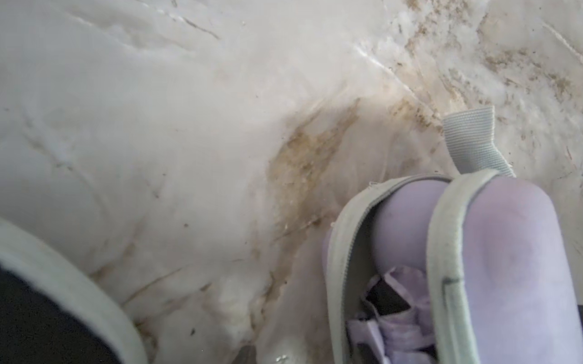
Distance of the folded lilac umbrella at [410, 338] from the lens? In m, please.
0.081 metres
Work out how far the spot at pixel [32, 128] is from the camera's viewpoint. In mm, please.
92 millimetres
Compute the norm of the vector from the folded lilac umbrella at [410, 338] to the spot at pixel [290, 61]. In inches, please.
4.0 inches
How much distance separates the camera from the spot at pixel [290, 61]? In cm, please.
12.6 centimetres
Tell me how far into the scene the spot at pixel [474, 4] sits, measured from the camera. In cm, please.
17.6 centimetres
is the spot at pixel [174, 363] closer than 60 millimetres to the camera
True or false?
false
